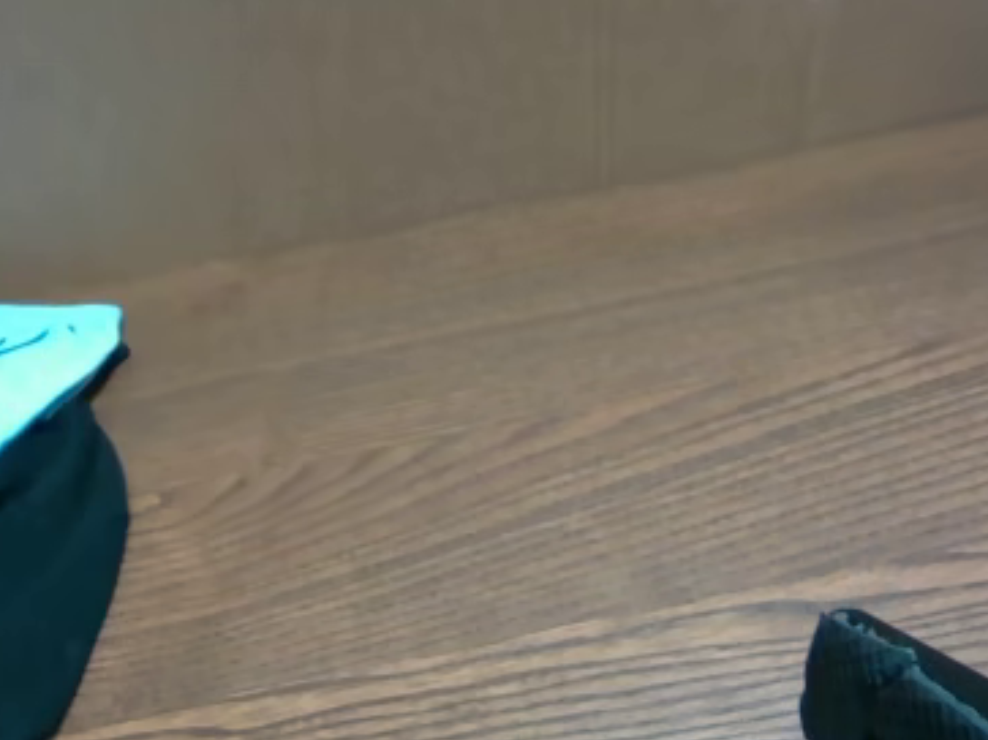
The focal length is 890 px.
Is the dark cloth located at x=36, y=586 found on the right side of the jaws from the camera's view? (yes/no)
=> No.
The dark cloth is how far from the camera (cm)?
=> 35.0
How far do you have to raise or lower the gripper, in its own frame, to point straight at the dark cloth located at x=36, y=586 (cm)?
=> down 17.4
